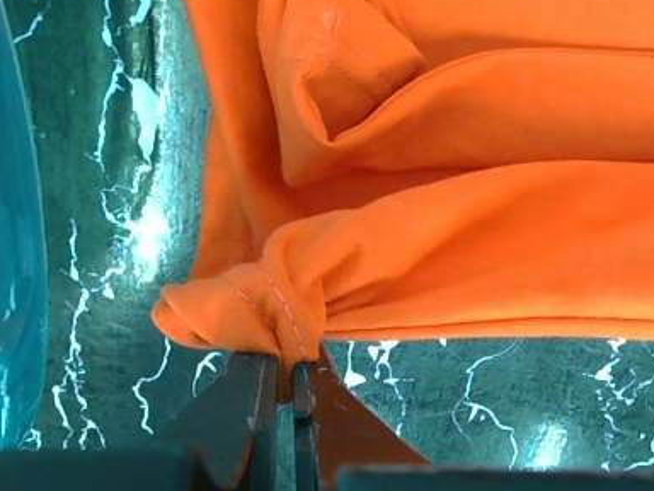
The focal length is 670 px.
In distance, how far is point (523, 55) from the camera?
19.2 cm

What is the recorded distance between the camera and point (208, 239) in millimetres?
215

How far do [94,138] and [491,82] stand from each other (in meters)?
0.126

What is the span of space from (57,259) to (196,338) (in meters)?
0.120

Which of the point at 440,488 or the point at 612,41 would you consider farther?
the point at 612,41

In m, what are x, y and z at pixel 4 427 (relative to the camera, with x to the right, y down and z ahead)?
(-0.085, 0.048, 0.170)

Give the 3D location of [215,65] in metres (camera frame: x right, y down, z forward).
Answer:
(-0.031, -0.050, 0.183)

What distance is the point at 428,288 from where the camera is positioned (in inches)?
7.25

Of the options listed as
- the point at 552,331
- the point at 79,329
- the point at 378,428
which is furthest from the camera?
the point at 79,329

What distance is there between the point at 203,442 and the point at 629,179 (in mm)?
163

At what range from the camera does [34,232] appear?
16.1cm

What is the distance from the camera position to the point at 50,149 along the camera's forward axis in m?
0.217

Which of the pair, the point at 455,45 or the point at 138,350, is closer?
the point at 455,45

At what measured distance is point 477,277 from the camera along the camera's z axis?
0.617ft

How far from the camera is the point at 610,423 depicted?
0.275 meters

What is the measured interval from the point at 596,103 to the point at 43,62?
0.551 feet

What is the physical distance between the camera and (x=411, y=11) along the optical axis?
188 mm

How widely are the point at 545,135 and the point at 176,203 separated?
12.1 centimetres

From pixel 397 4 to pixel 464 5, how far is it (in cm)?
1.9

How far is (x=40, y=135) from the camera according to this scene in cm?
21.4

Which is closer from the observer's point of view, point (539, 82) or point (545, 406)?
point (539, 82)

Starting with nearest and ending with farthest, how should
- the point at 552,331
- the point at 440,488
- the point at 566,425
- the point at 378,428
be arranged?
the point at 440,488 < the point at 378,428 < the point at 552,331 < the point at 566,425

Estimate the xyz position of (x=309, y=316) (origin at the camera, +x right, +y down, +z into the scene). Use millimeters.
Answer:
(-4, 14, 135)
